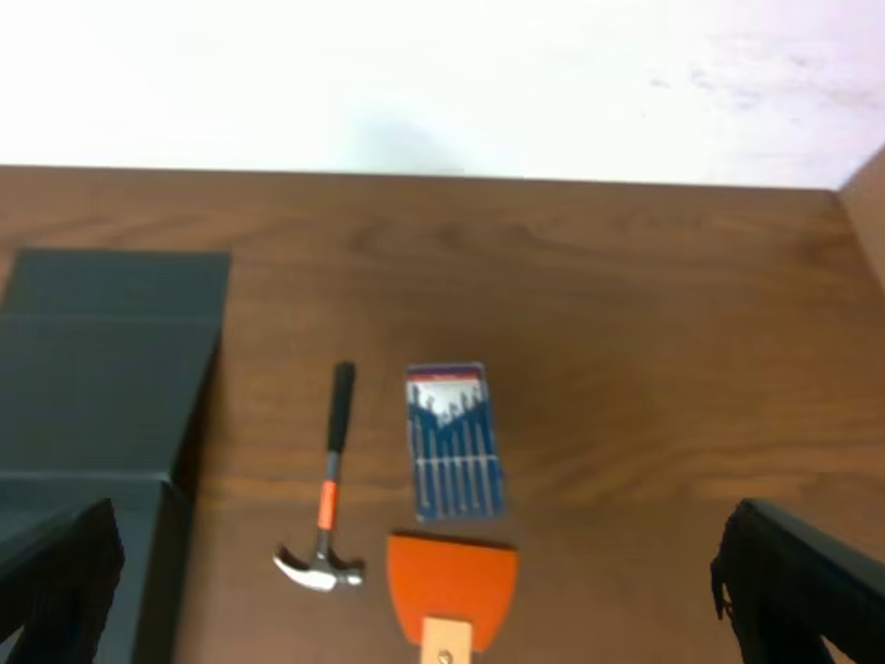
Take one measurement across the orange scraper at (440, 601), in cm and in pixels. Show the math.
Physical size ~ 8.4 cm
Edges: (393, 596), (506, 610)
Size in the image = sqrt((506 - 393)**2 + (610 - 596)**2) = 114 px
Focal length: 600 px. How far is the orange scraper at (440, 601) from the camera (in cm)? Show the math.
Depth = focal length * physical size / size in the image = 600 * 8.4 / 114 = 44.2 cm
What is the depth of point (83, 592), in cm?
8.1
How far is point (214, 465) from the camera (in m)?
0.480
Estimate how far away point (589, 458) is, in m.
0.505
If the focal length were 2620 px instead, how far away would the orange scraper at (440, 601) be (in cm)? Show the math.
Depth = focal length * physical size / size in the image = 2620 * 8.4 / 114 = 193.1 cm
